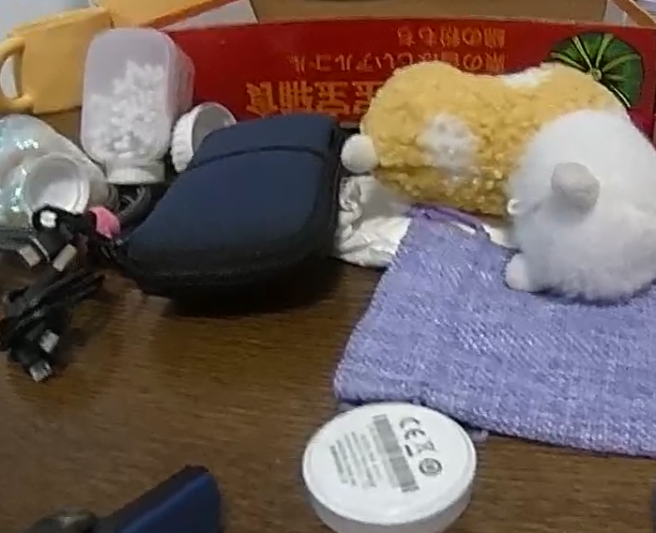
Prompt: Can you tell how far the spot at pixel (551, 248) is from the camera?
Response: ~201 mm

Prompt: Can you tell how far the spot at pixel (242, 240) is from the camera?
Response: ~222 mm

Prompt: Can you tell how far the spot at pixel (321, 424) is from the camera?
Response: ~186 mm

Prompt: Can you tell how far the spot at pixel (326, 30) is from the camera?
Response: ~380 mm

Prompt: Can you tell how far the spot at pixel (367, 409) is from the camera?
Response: ~174 mm

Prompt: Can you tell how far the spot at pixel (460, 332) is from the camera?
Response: ~199 mm

